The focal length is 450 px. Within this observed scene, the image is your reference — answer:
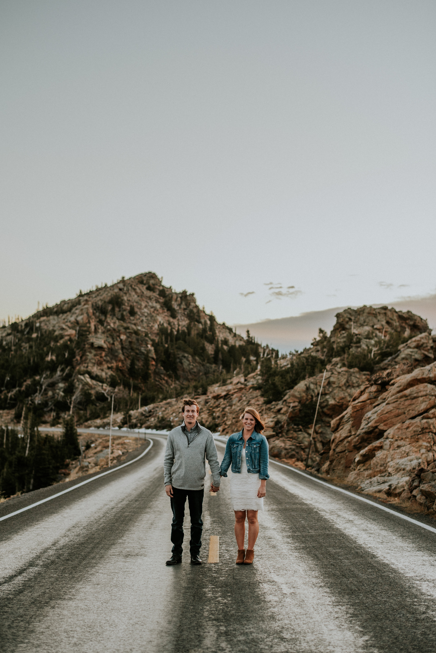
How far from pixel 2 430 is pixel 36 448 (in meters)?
23.1

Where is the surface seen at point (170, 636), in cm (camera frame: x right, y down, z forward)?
(-38, 248, 357)

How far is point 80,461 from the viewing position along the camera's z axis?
4276cm

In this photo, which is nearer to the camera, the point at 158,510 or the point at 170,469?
the point at 170,469

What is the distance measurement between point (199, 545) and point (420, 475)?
7380mm

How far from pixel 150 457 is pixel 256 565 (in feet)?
73.2

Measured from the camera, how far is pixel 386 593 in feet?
14.7

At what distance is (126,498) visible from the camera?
10.7 m

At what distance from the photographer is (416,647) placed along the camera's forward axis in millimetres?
3396

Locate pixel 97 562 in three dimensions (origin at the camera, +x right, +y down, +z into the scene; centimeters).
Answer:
(-149, 292, 552)

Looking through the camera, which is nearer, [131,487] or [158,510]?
[158,510]

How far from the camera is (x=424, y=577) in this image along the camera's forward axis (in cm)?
494

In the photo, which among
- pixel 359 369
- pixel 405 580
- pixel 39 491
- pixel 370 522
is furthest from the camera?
pixel 359 369

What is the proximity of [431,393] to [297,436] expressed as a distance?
1443 cm

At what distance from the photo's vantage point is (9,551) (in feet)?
19.6

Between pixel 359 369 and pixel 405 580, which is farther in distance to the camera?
pixel 359 369

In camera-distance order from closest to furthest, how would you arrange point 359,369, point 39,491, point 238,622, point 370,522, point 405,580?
point 238,622 → point 405,580 → point 370,522 → point 39,491 → point 359,369

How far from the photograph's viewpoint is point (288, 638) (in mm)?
3525

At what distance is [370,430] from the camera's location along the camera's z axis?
17925 millimetres

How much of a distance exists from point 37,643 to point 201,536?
311cm

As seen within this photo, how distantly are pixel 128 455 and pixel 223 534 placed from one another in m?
23.1

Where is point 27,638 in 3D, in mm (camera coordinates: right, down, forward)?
(-1498, 2454, 3515)

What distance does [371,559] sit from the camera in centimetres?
562
